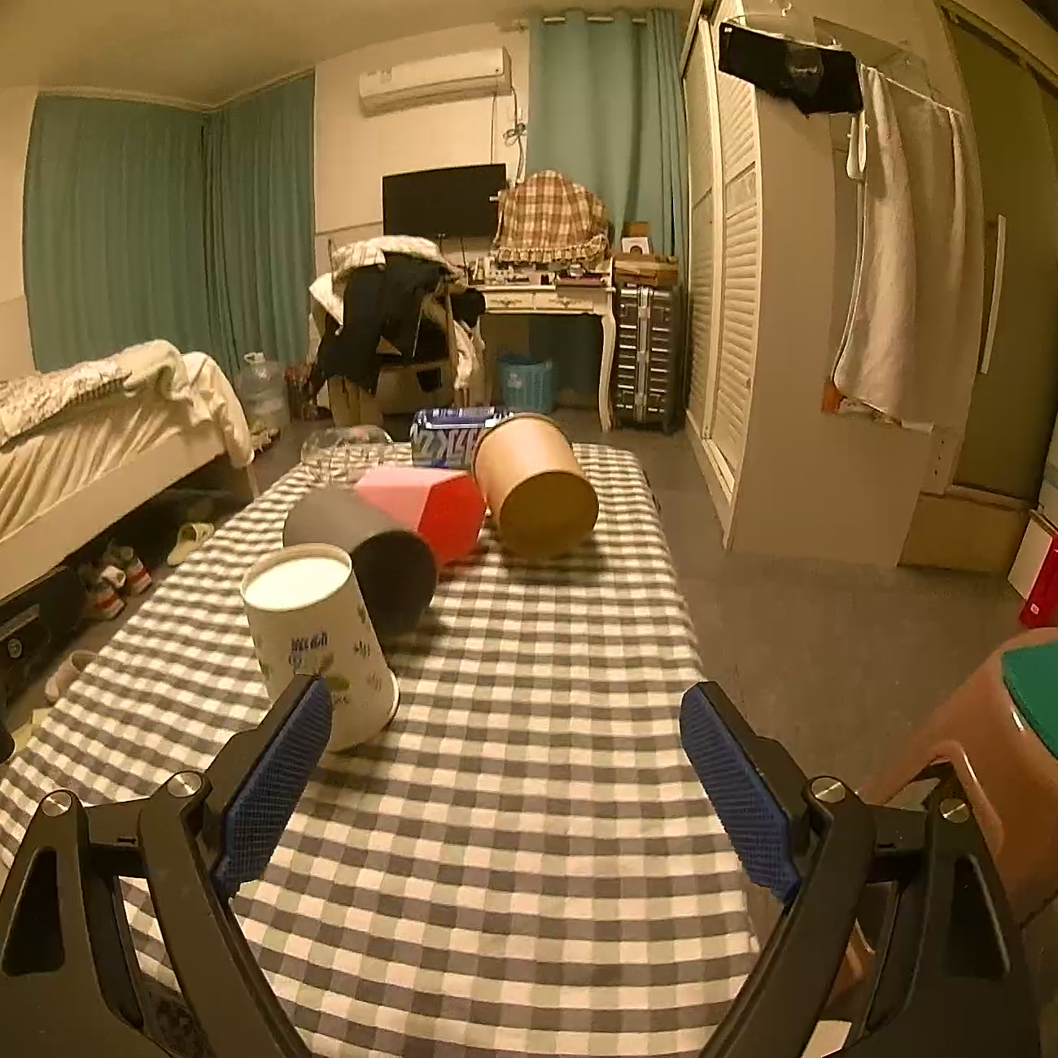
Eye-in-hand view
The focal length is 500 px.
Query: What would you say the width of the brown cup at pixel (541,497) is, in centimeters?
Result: 6.8
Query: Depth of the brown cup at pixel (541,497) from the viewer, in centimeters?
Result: 34.0
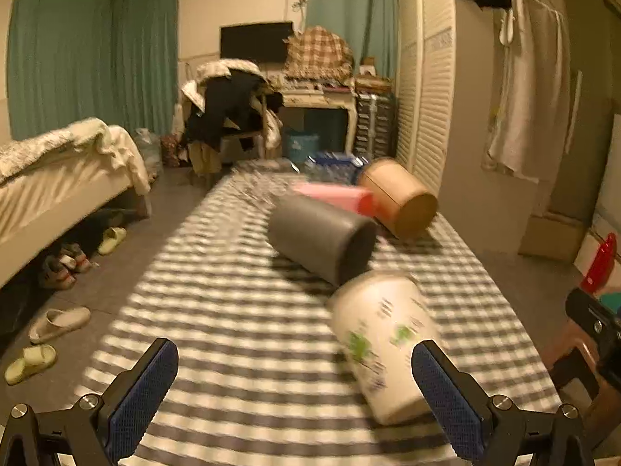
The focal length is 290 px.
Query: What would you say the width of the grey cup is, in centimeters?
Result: 6.4
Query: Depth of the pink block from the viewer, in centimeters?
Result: 31.3
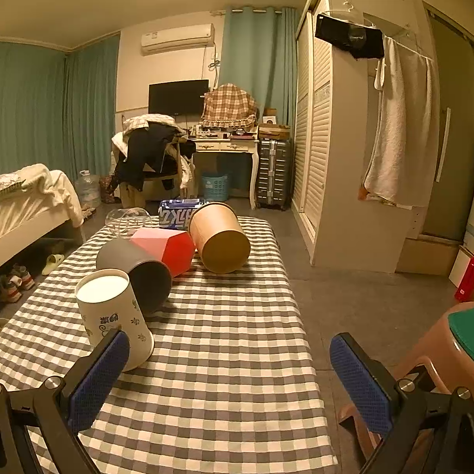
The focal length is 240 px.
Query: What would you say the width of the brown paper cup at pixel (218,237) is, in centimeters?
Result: 6.9
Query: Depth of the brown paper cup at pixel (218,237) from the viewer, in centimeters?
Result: 32.6
